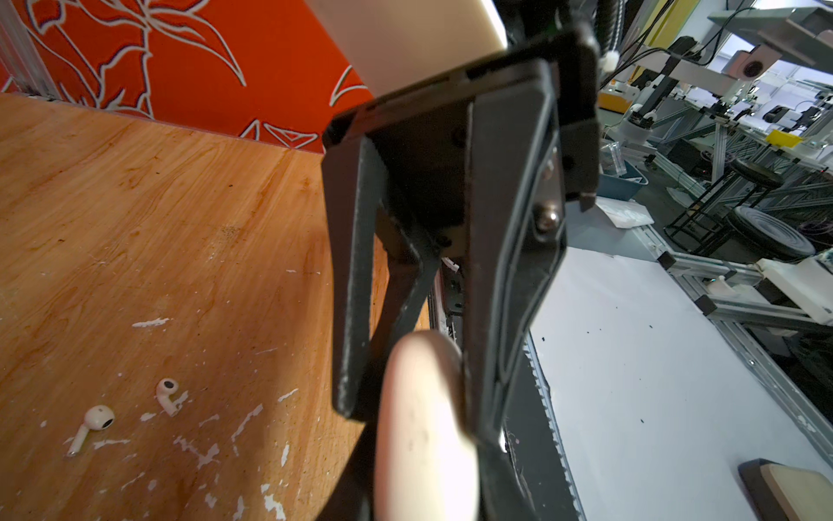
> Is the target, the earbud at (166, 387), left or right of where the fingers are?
left
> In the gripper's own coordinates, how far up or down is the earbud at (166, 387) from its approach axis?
down: 121 mm
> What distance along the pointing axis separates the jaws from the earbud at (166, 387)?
approximately 111 mm
